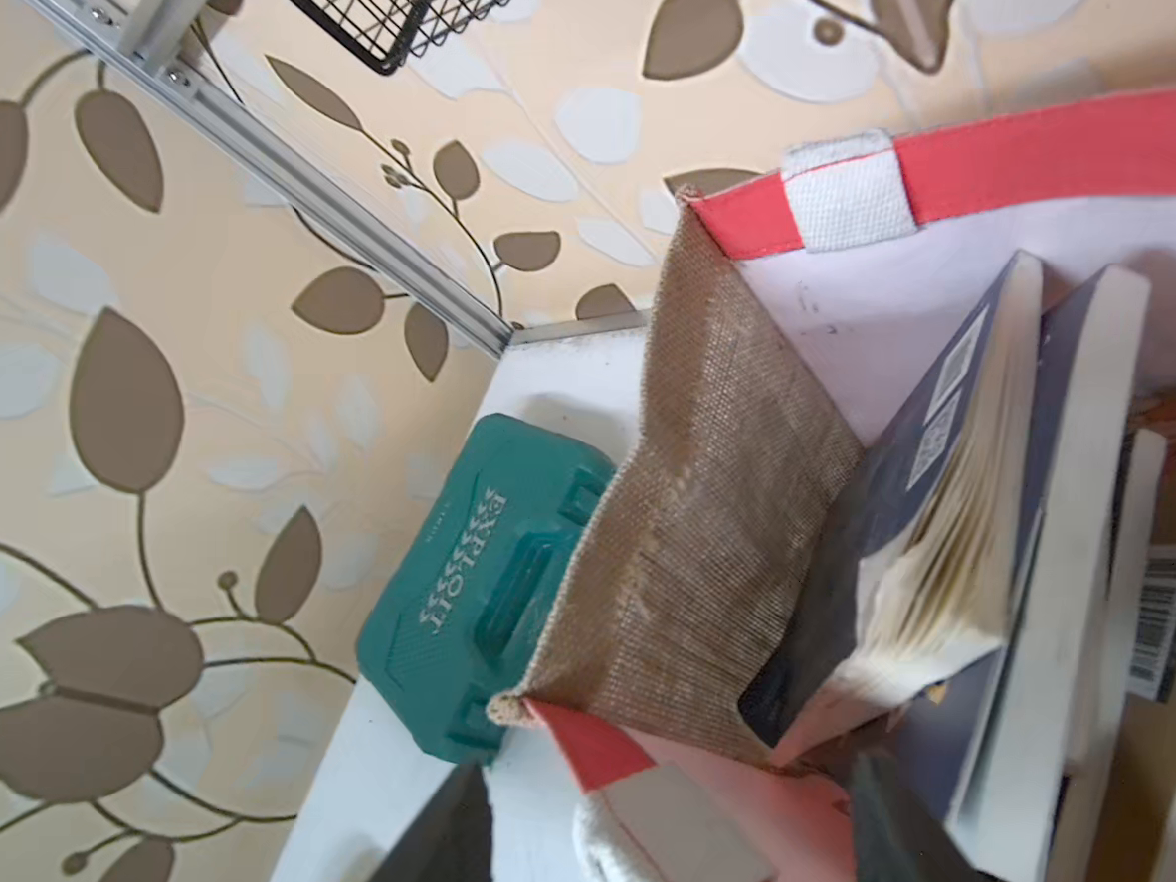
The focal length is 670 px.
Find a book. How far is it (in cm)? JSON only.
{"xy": [897, 617], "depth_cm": 17.3}
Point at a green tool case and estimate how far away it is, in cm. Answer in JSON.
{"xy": [454, 625], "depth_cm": 54.6}
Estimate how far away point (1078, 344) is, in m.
0.186
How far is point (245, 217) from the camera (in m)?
0.687
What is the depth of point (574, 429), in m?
0.670
